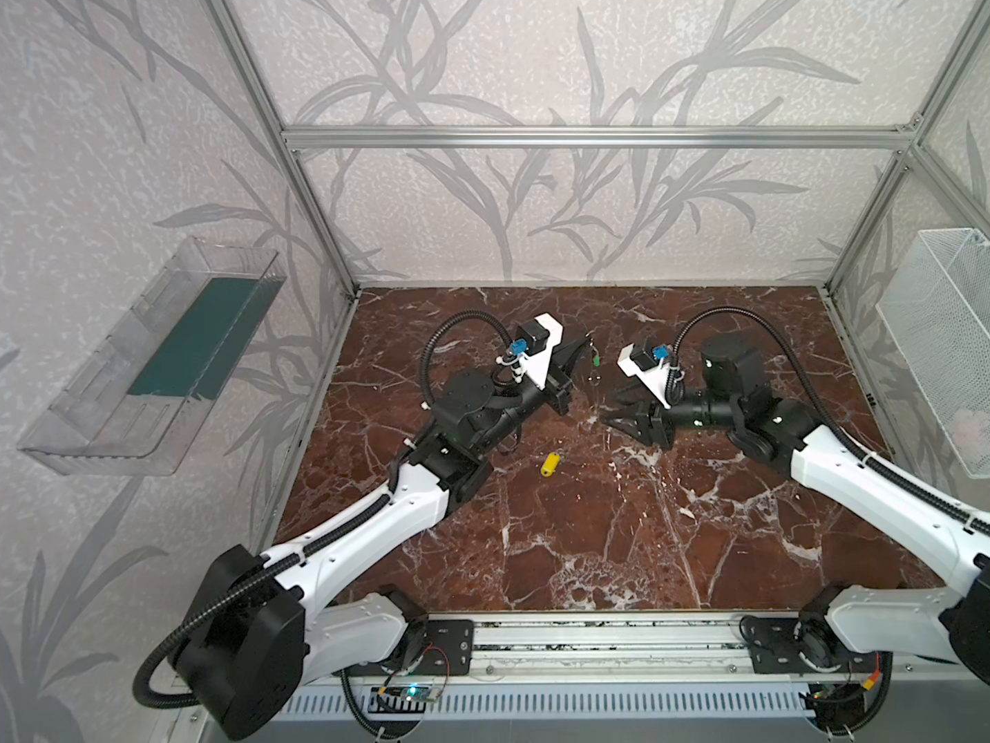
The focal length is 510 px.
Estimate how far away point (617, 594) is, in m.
0.806
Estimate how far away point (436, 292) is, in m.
1.226
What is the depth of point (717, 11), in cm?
82.4
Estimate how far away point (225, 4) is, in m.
0.784
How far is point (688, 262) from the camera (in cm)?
124.4
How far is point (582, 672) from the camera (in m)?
0.740
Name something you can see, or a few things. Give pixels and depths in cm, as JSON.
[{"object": "aluminium mounting rail", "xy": [548, 649], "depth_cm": 76.9}, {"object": "pink object in basket", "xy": [972, 434], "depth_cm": 74.5}]
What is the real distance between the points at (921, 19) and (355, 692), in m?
1.353
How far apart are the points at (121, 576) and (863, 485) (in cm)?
88.7
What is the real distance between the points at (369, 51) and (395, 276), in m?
0.534
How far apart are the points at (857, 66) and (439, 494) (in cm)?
96.9
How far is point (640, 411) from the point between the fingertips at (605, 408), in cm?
8.7
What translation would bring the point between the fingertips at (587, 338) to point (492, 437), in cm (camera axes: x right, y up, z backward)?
-11.9, -12.0, 7.9
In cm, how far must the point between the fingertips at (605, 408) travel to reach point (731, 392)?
19.3
